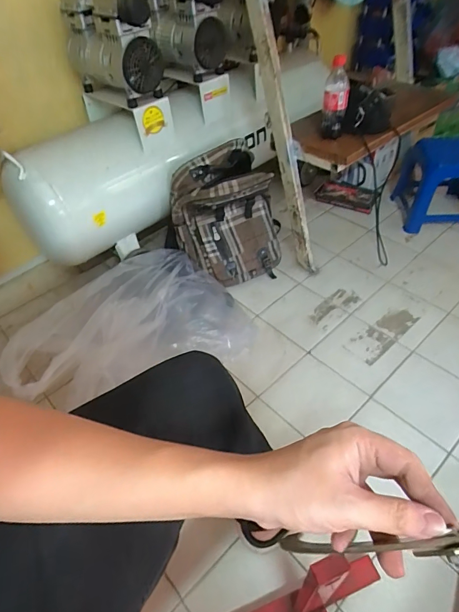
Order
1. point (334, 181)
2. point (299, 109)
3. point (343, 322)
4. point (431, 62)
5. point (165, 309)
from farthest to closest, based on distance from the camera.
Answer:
1. point (431, 62)
2. point (334, 181)
3. point (299, 109)
4. point (343, 322)
5. point (165, 309)

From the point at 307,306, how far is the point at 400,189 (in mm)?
641

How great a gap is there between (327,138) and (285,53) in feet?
1.951

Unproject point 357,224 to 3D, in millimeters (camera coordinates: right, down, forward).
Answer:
(453, -290, 1369)

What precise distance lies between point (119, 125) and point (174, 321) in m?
0.572

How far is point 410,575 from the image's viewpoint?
708 mm

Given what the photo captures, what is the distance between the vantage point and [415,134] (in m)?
1.405

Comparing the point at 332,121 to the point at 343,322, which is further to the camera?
the point at 343,322

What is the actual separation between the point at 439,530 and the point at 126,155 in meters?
1.103

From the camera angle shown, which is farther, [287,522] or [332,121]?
[332,121]

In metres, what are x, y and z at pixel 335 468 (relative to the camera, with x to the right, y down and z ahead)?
(0.065, 0.101, 0.238)

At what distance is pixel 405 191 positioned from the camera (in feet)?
4.647

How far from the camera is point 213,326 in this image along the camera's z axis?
0.995 meters

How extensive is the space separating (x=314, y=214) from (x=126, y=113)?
730 mm

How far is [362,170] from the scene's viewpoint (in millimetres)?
1424

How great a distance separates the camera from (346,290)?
116.5cm

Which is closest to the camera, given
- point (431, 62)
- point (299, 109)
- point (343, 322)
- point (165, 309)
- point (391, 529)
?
point (391, 529)

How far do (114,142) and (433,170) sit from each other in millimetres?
950

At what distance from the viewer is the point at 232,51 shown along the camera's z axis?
119.9cm

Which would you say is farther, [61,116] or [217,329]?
[61,116]

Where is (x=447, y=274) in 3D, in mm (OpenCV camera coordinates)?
(646, -93, 1148)

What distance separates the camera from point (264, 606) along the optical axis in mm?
667

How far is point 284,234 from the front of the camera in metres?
1.390
